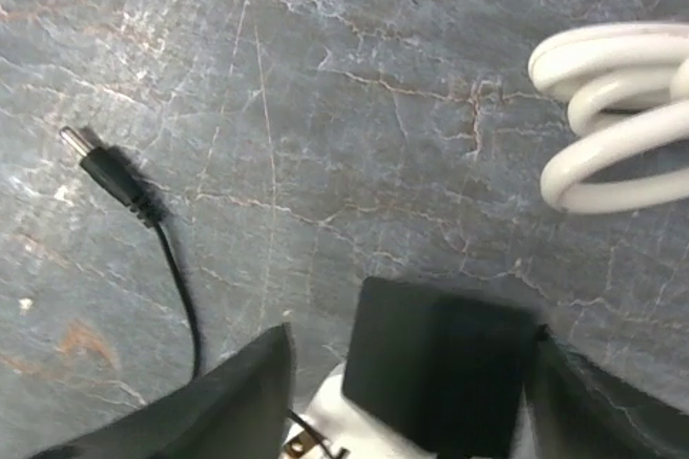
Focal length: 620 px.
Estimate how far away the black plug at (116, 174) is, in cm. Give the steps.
Physical size ~ 3.7 cm
Opposite edges: (69, 127), (161, 220)
Size in the image = sqrt((161 - 69)**2 + (220 - 127)**2) = 131 px
Distance from the camera = focal length * physical size / size in the image = 620 * 3.7 / 131 = 17.5 cm
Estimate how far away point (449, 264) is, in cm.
18.3
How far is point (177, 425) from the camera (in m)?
0.086
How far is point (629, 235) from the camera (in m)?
0.179
